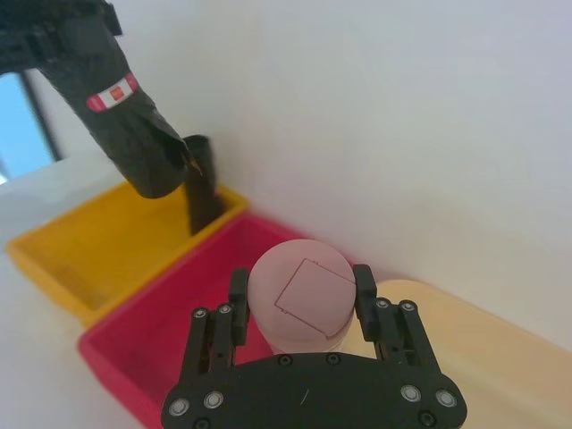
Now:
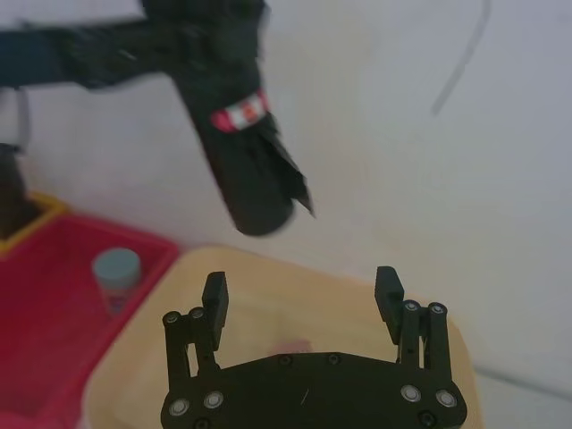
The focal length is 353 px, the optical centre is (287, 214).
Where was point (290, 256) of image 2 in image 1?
[512, 314]
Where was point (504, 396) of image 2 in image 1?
out of view
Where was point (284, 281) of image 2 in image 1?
[494, 343]
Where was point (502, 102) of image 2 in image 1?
out of view
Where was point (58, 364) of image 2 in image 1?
hidden
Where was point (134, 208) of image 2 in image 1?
[316, 218]
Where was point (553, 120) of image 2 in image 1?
out of view
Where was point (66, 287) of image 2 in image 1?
hidden
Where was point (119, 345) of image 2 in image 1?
hidden
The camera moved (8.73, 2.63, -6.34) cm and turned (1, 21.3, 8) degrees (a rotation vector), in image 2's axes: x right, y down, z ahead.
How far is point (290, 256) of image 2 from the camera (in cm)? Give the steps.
Match in image 1: (512, 314)
Lens distortion: small
Without the rotation = (512, 314) rotated by (-1, -21.3, -8) degrees = (368, 286)
Parallax in x = 368 - 290 = 78 px
Pixels from centre = 368 - 287 = 81 px
Depth = (focal length * move right - pixels from centre * move ahead) / parallax = (353 * 8.73 - 81 * (-6.34)) / 78 = (3081.69 - (-513.54)) / 78 = 3595.23 / 78 = 46.1 cm
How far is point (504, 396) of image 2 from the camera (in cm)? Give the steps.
Match in image 1: out of view, so can't triangulate
Estimated depth ≈ 42.0 cm
